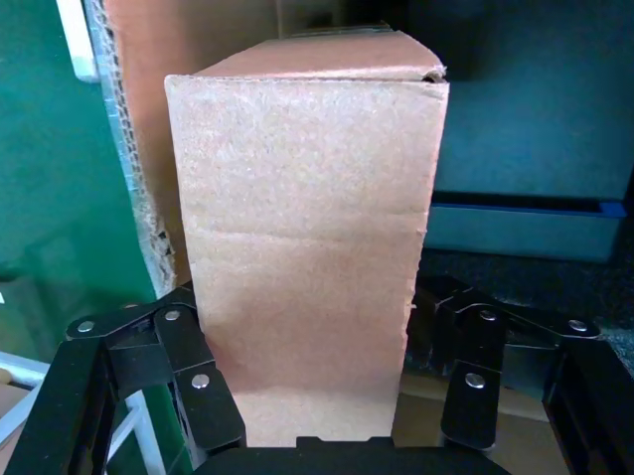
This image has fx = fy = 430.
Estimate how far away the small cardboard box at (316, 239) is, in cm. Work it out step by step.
Actual span ≈ 5.7 cm
Endpoints: (188, 251), (426, 230)
Span in pixels = √((426 − 188)² + (251 − 230)²) = 239 px
Depth = focal length × actual span ÷ span in pixels = 430 × 5.7 ÷ 239 = 10.3 cm
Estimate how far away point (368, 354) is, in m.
0.118
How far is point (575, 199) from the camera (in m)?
0.323
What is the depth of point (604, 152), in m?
0.301
